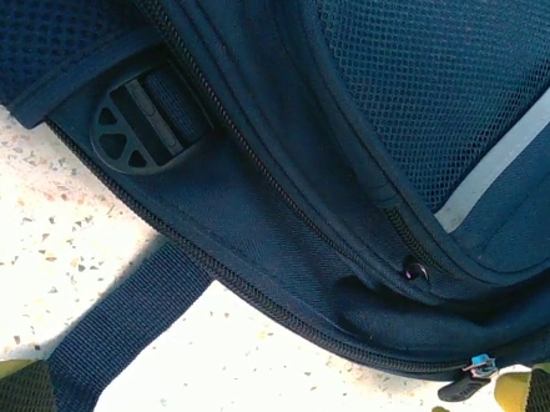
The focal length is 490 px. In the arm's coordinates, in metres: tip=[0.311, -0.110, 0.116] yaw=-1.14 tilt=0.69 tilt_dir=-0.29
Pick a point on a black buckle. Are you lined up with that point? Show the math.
Black buckle: at (134, 129)
Where the gripper would land, going straight down: (159, 307)
Gap right in the picture ≈ -0.015 m
Gap up in the picture ≈ 0.060 m
Picture right, in the arm's axes = (cos(yaw), sin(yaw)) = (cos(-1.14), sin(-1.14)) = (0.418, -0.909)
Picture up, in the arm's axes = (-sin(yaw), cos(yaw)) = (0.909, 0.418)
Move = gap right × picture right + gap up × picture up = -0.015 × (0.418, -0.909) + 0.060 × (0.909, 0.418) = (0.048, 0.039) m
Goal = tip + move = (0.311, -0.110) + (0.048, 0.039) = (0.359, -0.071) m
Length of the move = √(0.048² + 0.039²) = 0.062 m
Lined up (within 0.02 m)? 0.062 ≥ 0.02, so no
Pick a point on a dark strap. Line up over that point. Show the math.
Dark strap: at (115, 347)
Where the gripper would land, going straight down: (159, 307)
Gap right in the picture ≈ -0.015 m
Gap up in the picture ≈ -0.014 m
Picture right, in the arm's axes = (cos(yaw), sin(yaw)) = (cos(-1.14), sin(-1.14)) = (0.418, -0.909)
Picture up, in the arm's axes = (-sin(yaw), cos(yaw)) = (0.909, 0.418)
Move = gap right × picture right + gap up × picture up = -0.015 × (0.418, -0.909) + (-0.014) × (0.909, 0.418) = (-0.019, 0.008) m
Goal = tip + move = (0.311, -0.110) + (-0.019, 0.008) = (0.292, -0.102) m
Length of the move = √((-0.019)² + 0.008²) = 0.021 m
Lined up already (within 0.02 m)? 0.021 ≥ 0.02, so no
